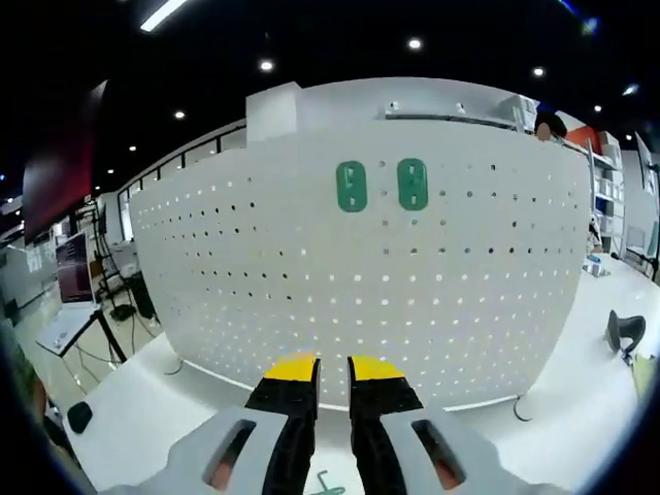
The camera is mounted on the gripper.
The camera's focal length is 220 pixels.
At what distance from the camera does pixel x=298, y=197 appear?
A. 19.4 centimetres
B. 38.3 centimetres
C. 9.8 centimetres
A
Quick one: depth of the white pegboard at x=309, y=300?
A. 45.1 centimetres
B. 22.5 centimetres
B
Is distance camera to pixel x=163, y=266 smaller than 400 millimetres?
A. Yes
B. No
A
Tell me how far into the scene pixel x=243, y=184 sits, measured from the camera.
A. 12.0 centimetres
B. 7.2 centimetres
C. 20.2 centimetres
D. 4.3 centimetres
C
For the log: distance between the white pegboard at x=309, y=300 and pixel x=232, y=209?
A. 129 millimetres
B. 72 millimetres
A
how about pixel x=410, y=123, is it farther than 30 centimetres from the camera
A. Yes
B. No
B
